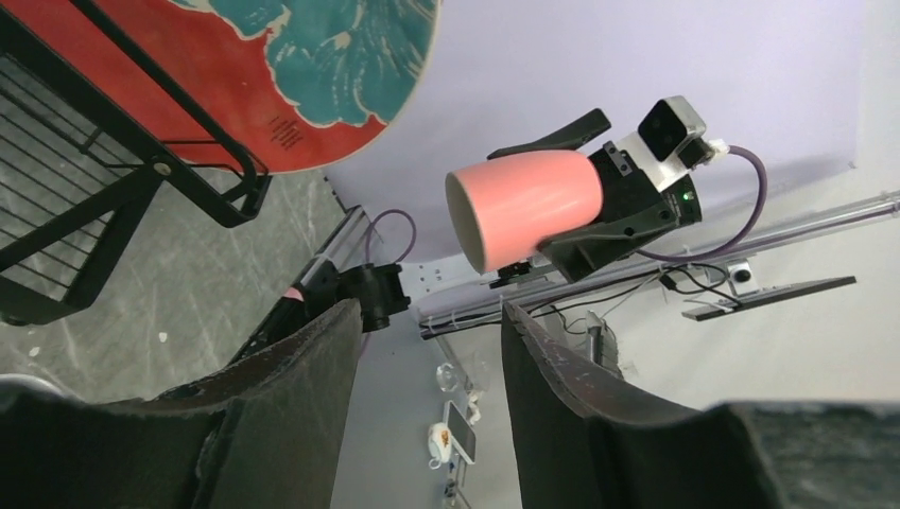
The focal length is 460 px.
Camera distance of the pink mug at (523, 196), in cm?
31.5 cm

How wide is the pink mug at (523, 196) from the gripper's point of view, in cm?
6.7 cm

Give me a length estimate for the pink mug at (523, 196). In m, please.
0.110 m

